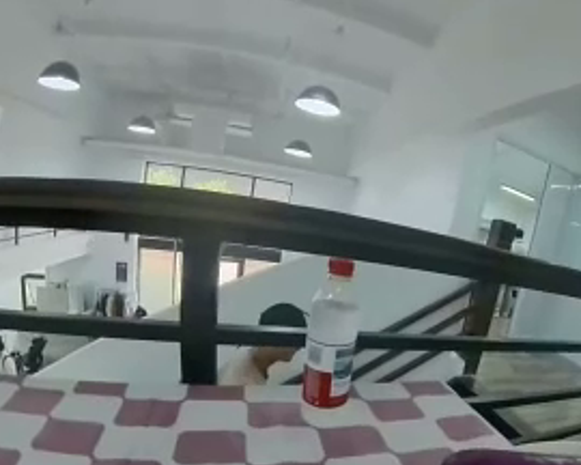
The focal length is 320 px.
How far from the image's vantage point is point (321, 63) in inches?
208.64

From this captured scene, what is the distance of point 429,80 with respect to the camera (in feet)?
12.975

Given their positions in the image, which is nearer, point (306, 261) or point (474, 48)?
point (306, 261)

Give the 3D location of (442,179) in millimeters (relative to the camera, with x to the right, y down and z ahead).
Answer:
(1698, -695, 3648)

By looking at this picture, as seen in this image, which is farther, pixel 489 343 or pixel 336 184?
pixel 336 184

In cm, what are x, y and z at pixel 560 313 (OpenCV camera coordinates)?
(330.4, 86.2, 304.4)

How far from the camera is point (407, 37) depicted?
4122 mm

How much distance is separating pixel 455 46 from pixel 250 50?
3.066m

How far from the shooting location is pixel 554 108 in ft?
6.625

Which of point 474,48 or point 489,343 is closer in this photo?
point 489,343

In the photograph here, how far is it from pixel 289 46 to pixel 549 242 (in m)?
4.675

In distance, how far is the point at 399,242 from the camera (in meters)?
0.603

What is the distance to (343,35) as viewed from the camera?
4458 mm

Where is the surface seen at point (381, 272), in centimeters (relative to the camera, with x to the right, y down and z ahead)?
(59.3, 25.3, 214.6)

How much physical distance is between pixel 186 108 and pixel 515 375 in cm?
682.4

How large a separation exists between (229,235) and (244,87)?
627.7 cm

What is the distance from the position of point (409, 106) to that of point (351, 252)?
4.459m

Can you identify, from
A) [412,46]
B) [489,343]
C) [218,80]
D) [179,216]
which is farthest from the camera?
[218,80]

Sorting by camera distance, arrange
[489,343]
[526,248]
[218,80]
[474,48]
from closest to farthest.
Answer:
[489,343]
[474,48]
[526,248]
[218,80]

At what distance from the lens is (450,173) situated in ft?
11.371

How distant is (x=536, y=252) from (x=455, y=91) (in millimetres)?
2325

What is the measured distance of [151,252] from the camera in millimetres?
7173

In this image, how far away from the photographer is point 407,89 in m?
4.685
